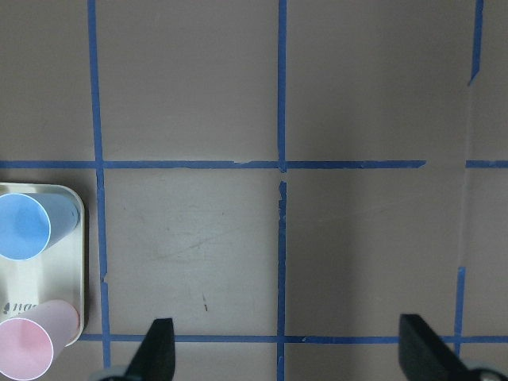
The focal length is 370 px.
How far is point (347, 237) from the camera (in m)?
0.491
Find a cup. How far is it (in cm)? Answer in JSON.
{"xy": [36, 220], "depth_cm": 46.8}
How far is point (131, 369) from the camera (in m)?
0.111
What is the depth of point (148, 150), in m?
0.483
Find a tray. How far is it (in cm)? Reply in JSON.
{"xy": [40, 279], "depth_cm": 50.2}
